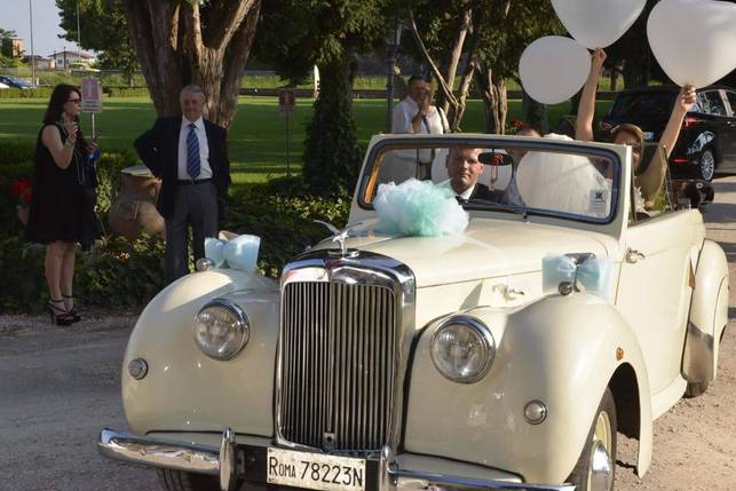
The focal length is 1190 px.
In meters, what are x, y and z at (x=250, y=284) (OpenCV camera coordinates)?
(-0.54, 0.18, 5.45)

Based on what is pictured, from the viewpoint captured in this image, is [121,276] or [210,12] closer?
[121,276]

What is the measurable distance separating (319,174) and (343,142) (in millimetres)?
651

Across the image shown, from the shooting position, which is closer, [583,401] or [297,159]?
[583,401]

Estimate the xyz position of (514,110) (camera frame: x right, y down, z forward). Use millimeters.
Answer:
(7227, -6664, 59145)

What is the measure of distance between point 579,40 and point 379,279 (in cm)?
417

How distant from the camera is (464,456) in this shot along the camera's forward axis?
15.0ft

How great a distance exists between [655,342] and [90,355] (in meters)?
4.37

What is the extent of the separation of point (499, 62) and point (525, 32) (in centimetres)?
125

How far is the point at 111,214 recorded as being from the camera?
40.9 ft

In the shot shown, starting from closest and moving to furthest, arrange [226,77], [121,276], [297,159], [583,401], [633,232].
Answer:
1. [583,401]
2. [633,232]
3. [121,276]
4. [226,77]
5. [297,159]

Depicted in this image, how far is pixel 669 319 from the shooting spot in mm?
6626

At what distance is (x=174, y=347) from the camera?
16.6 feet

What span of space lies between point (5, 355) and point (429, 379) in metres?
5.22

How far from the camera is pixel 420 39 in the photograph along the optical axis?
772 inches

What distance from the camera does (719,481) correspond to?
6.11 metres

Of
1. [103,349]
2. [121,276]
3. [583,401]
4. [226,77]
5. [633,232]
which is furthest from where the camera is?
[226,77]

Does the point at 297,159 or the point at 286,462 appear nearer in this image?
the point at 286,462

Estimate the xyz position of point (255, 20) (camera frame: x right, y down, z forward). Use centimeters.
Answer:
(-124, -249, 1319)

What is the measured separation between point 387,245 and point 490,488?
1320 mm

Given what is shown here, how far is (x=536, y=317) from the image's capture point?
470 centimetres

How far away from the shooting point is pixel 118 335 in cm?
951

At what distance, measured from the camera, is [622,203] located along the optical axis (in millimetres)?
6064
